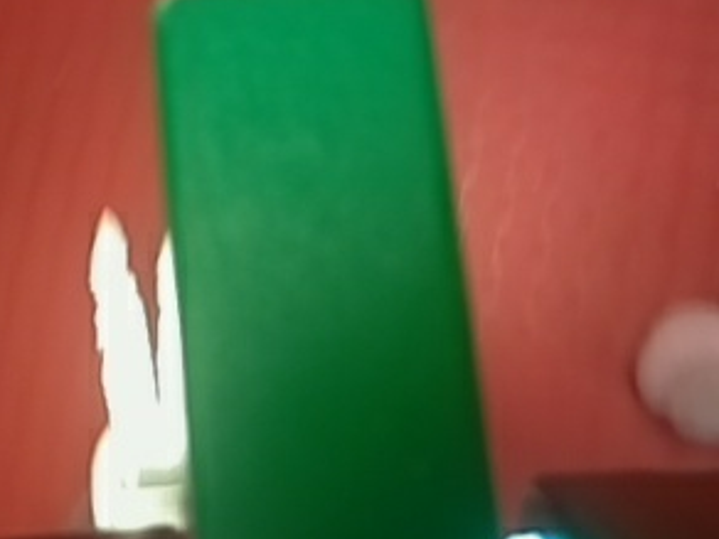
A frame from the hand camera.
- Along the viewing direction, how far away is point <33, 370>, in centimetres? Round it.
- It's about 18 centimetres away.
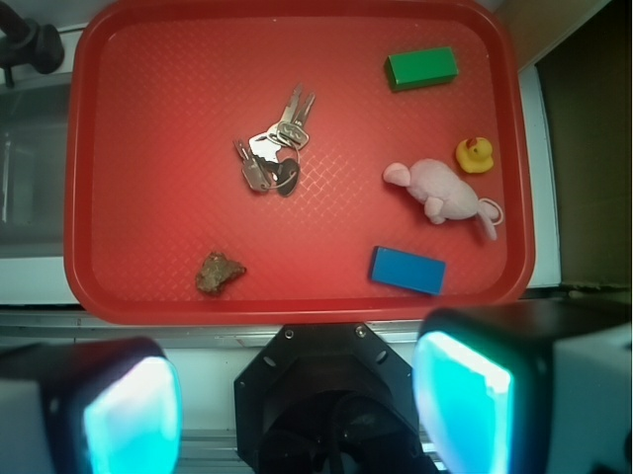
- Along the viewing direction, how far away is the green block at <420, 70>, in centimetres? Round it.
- It's about 29 centimetres away.
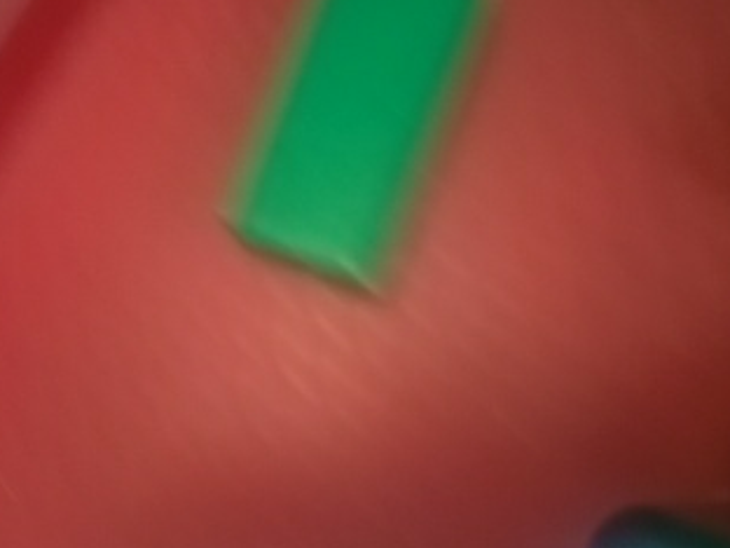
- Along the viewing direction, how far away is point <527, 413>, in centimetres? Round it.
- It's about 15 centimetres away.
